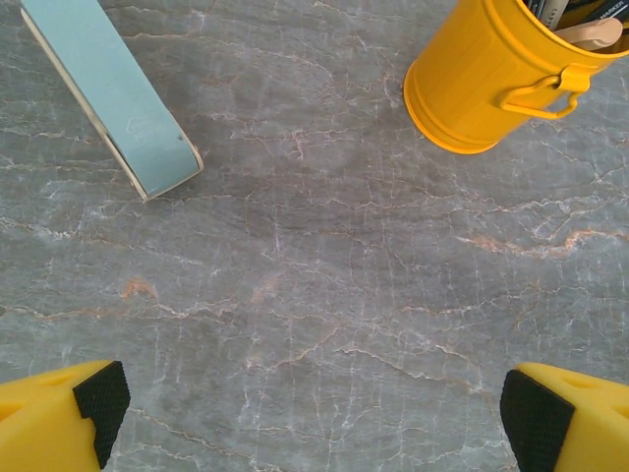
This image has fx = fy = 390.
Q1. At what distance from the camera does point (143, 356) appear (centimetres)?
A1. 22.1 centimetres

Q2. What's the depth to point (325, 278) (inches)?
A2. 10.0 inches

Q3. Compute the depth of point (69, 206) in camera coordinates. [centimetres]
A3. 23.1 centimetres

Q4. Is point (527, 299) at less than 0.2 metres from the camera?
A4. no

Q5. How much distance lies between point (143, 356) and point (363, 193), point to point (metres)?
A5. 0.174 metres

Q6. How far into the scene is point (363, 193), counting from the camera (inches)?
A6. 10.7 inches

